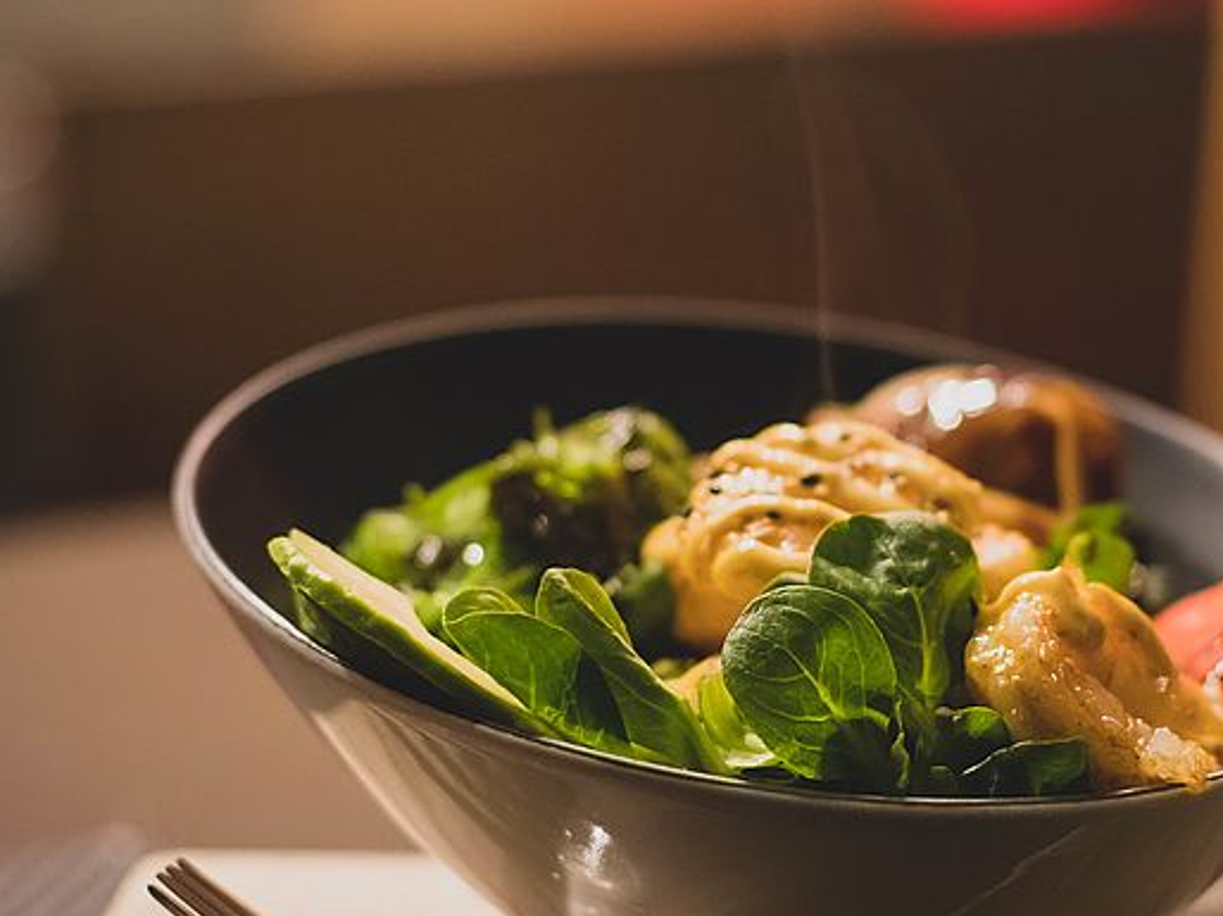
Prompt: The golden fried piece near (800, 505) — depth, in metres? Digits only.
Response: 0.481

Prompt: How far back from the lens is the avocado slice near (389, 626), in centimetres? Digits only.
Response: 44.4

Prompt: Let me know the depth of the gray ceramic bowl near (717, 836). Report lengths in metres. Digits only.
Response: 0.436

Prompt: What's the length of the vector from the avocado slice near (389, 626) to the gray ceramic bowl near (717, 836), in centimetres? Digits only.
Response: 5.1

